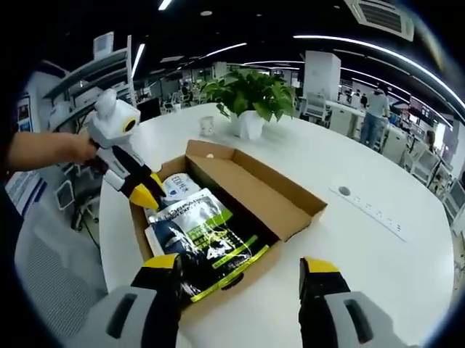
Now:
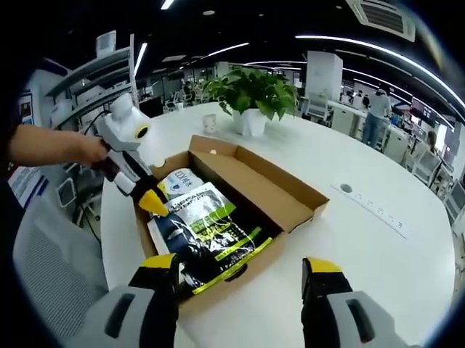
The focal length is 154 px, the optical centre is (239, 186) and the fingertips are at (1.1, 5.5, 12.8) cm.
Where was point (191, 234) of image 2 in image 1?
[188, 241]
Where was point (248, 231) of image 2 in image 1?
[244, 239]
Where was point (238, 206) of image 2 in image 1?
[235, 214]
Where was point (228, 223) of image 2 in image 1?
[225, 231]
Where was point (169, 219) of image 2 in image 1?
[167, 226]
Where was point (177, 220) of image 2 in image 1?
[174, 227]
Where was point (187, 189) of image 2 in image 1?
[184, 195]
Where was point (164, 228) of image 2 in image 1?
[162, 235]
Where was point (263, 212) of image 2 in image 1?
[259, 220]
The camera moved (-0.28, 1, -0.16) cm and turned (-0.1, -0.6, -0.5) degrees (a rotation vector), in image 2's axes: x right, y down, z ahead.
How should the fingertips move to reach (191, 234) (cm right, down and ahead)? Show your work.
In image 1: (188, 241)
Lens distortion: small
Corrected for the turn = (188, 241) rotated by (0.1, 0.6, 0.5) degrees = (189, 240)
Disparity in y = 240 − 234 = 6 px, too small to triangulate
Depth ≈ 19.4 cm
Right of the camera ≈ -6.5 cm
Down from the camera ≈ 6.5 cm
Offset = (right, down, depth) − fingertips = (-6.5, 6.5, 19.4) − (1.1, 5.5, 12.8) = (-7.6, 1.0, 6.6) cm
Between the fingers? no
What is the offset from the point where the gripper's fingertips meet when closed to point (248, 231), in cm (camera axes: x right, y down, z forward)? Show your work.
In image 1: (244, 239)
Lens distortion: small
Corrected for the turn = (244, 239) rotated by (0.1, 0.6, 0.5) degrees = (245, 239)
Disparity in y = 239 − 231 = 8 px, too small to triangulate
Depth ≈ 19.9 cm
Right of the camera ≈ 1.1 cm
Down from the camera ≈ 6.1 cm
Offset = (right, down, depth) − fingertips = (1.1, 6.1, 19.9) − (1.1, 5.5, 12.8) = (0.0, 0.6, 7.1) cm
Between the fingers? no
